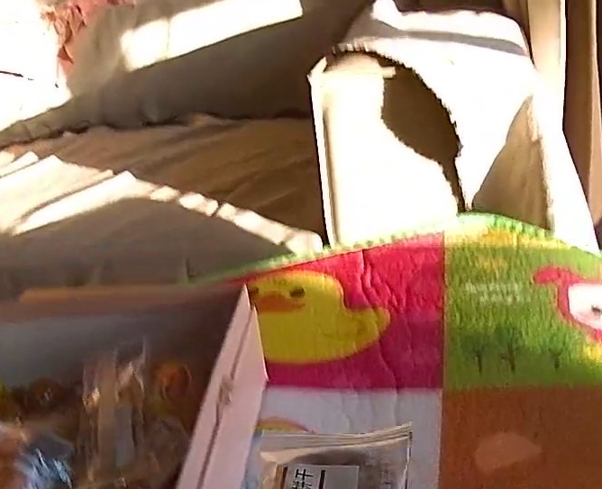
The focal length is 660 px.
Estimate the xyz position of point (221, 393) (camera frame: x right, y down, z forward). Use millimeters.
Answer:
(-38, 69, 309)

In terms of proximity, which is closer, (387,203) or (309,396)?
(309,396)

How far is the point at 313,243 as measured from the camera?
0.818 metres

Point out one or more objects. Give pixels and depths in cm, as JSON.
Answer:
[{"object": "pink box", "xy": [214, 434], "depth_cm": 29.6}]

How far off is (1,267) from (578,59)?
0.923 m

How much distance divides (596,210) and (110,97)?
40.18 inches

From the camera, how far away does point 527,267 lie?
1.645ft

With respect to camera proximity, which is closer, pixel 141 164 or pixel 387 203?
pixel 387 203

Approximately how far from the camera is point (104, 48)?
139.9 centimetres

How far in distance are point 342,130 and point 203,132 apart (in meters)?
0.556

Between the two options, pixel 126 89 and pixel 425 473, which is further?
pixel 126 89

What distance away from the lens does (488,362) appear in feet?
1.309

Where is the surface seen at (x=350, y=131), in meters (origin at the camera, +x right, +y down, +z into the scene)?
(0.053, -0.127, 0.745)

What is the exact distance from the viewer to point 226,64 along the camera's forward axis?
4.435 feet

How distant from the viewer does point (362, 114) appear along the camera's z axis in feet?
2.408

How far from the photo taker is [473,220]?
59.8 centimetres

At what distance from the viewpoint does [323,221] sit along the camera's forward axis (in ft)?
2.786

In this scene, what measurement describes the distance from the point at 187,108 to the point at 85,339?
1050 mm
